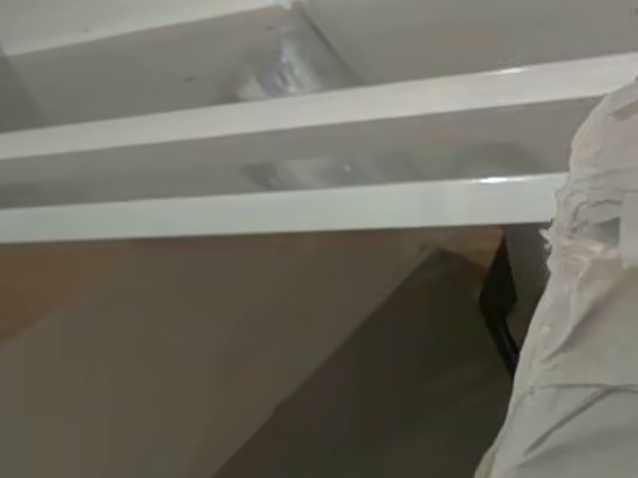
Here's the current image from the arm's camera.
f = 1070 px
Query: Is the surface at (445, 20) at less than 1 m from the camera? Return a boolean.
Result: True
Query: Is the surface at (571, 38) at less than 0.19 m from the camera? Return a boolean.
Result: False
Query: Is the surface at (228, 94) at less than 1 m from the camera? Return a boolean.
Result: True
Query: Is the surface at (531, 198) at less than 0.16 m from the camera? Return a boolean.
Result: False
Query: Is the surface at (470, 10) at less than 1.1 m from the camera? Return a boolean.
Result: True
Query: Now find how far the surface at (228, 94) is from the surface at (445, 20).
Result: It comes to 0.119 m.
